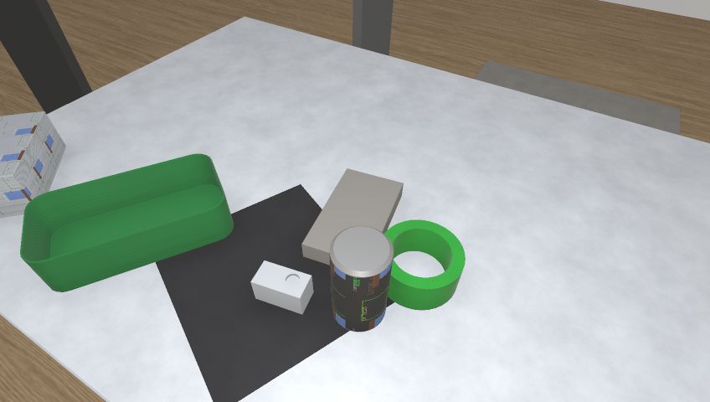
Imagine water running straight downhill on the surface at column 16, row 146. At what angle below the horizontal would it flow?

Approx. 0 degrees.

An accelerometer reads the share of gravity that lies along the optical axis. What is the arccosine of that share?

Approx. 45 degrees.

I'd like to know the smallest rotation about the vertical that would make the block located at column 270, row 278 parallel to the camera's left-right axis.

Approx. 20 degrees.

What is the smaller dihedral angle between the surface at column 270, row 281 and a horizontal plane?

Approx. 0 degrees.

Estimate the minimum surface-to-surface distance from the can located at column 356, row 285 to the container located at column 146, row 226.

Approx. 18.6 cm.

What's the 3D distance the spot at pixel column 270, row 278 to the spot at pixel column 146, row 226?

Approx. 23.2 cm.

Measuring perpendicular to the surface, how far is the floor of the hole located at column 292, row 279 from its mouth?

Approx. 0.4 cm.

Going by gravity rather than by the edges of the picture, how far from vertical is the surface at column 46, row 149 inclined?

Approx. 0 degrees.

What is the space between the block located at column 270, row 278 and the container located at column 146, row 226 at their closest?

Approx. 9.7 cm.

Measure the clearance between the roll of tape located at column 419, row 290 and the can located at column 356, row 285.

Approx. 0.7 cm.

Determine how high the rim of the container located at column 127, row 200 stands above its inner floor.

Approx. 6.1 cm.

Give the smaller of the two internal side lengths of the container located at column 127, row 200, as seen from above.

Approx. 12.3 cm.

